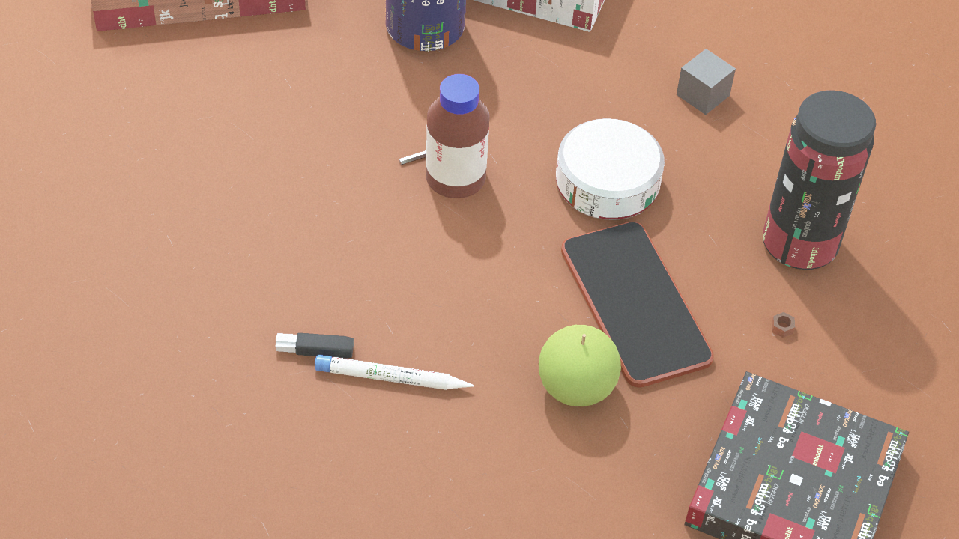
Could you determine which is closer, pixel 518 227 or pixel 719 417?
pixel 719 417

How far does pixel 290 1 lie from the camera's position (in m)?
1.485

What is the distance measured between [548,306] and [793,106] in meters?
0.305

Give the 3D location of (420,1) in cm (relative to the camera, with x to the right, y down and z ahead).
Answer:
(-4.9, -22.3, 141.9)

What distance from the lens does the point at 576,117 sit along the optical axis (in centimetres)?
143.1

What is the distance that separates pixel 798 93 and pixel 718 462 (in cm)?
40.2

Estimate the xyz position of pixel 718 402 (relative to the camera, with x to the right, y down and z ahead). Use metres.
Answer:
(0.176, 0.098, 1.259)

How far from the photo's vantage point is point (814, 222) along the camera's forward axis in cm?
128.7

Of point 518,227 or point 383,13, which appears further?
point 383,13

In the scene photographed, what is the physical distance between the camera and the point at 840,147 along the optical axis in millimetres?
1224

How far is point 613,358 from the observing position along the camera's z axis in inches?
48.20

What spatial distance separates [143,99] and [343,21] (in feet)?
0.624

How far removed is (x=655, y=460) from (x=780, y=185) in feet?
0.769

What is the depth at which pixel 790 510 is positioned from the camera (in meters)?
1.174

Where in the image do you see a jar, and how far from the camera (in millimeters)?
[819,179], 1250 millimeters

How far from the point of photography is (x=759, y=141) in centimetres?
142.3

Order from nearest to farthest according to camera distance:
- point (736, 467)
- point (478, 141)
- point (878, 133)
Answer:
1. point (736, 467)
2. point (478, 141)
3. point (878, 133)

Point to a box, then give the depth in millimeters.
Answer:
(795, 469), 1195 millimeters

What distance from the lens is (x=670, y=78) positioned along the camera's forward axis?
1.463 meters
